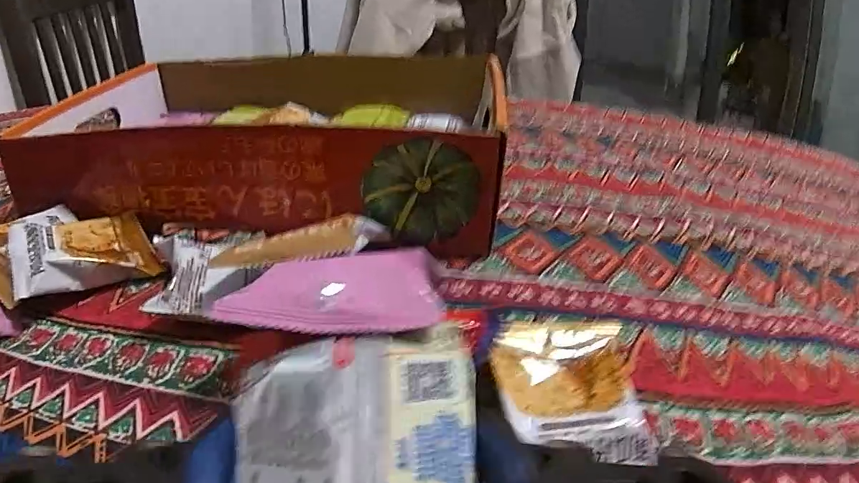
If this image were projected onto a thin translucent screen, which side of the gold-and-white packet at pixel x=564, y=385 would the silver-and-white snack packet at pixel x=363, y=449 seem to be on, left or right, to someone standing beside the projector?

left

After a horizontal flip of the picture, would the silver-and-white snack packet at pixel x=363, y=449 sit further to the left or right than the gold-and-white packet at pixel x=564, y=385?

right

